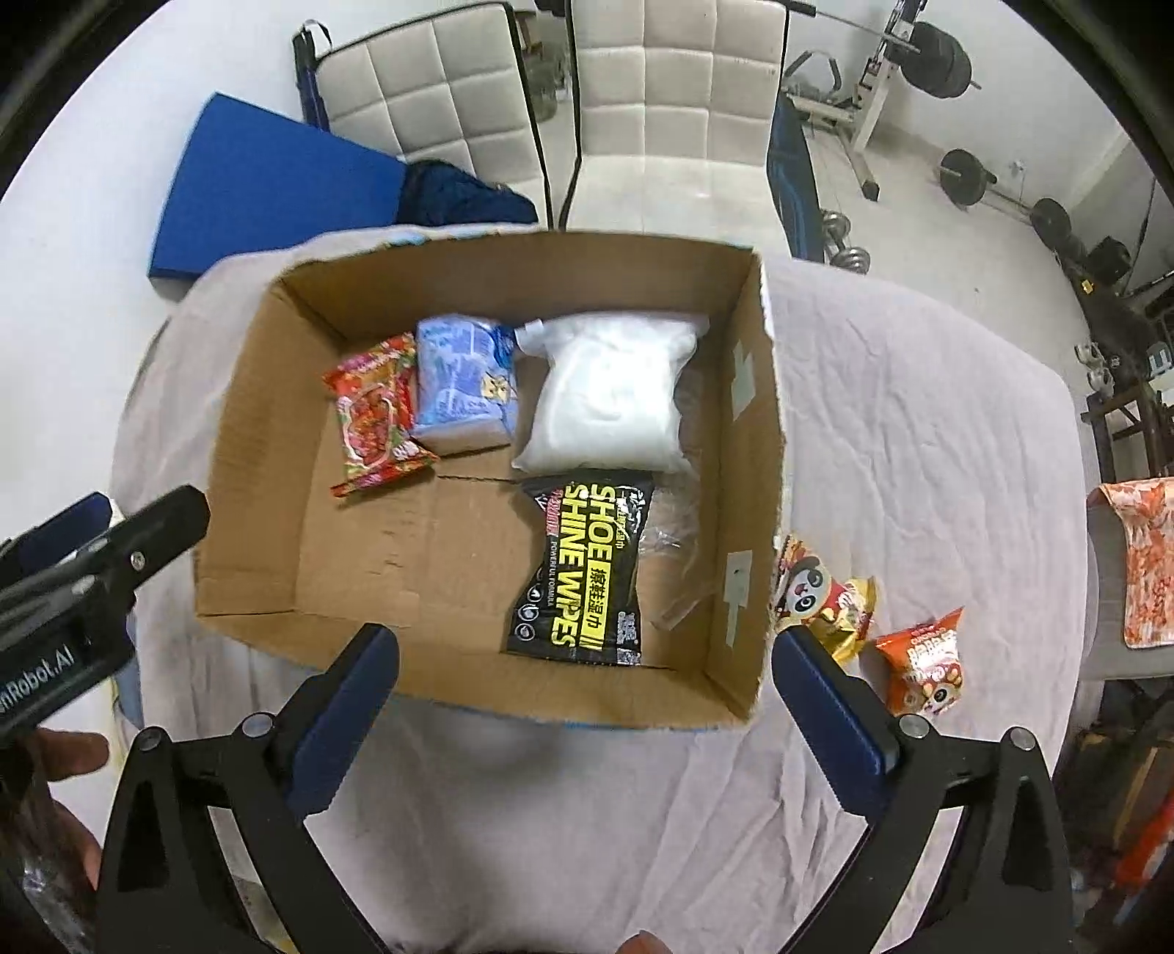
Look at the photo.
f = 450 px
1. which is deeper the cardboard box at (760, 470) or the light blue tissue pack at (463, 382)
The light blue tissue pack.
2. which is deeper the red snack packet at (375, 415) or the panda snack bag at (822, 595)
The red snack packet.
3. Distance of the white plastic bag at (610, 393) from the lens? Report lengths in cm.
Roughly 22.7 centimetres.
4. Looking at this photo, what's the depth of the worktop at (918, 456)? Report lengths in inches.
Roughly 11.2 inches.
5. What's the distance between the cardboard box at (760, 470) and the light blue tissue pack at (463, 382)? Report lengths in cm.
Roughly 18.4 centimetres.
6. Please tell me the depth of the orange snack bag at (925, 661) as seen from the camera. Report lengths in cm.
Roughly 22.5 centimetres.
